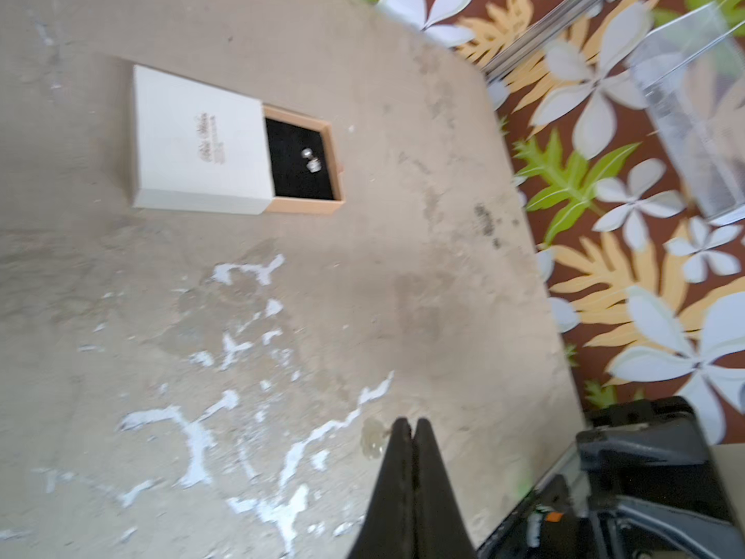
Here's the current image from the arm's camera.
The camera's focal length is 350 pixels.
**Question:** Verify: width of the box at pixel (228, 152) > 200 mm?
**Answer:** No.

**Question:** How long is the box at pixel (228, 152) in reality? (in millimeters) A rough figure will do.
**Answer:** 171

